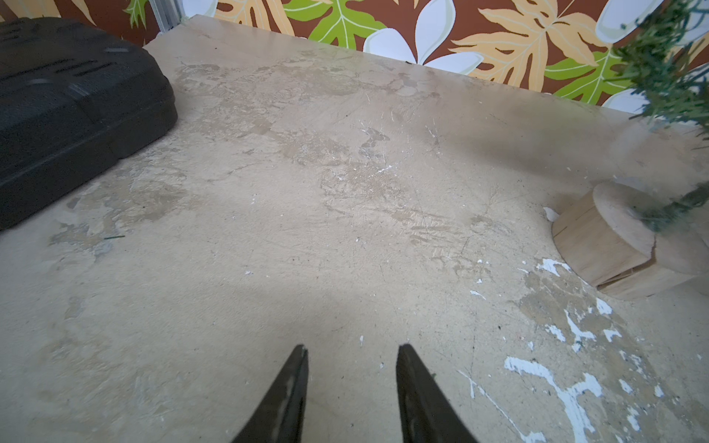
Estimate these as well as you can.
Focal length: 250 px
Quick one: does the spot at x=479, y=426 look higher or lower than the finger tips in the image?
Lower
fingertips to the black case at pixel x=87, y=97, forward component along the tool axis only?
About 0.143 metres
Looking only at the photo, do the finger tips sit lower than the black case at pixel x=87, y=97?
Yes
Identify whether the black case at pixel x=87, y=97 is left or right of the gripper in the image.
Left
